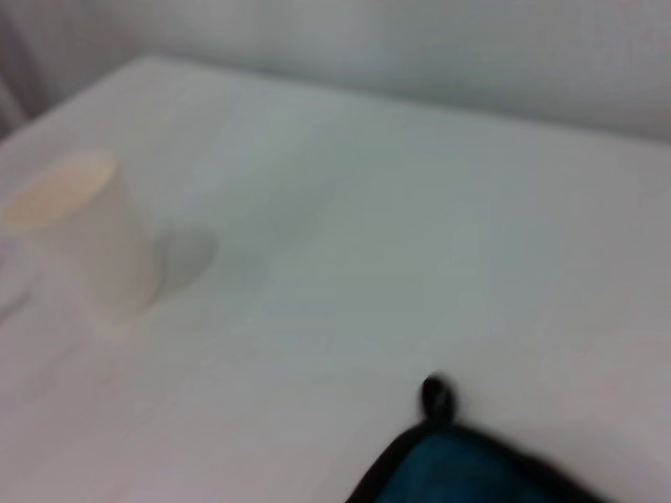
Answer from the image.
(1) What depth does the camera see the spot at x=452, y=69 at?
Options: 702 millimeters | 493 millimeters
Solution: 493 millimeters
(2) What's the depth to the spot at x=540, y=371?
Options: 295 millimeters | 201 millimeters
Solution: 295 millimeters
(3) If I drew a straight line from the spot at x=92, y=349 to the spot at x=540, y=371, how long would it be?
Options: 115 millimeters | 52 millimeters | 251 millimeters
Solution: 251 millimeters
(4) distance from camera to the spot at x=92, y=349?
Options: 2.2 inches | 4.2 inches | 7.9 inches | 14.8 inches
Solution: 14.8 inches
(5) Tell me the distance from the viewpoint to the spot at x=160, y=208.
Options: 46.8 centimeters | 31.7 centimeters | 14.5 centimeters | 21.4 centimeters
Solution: 46.8 centimeters
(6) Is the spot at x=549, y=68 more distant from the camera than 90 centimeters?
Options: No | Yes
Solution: No
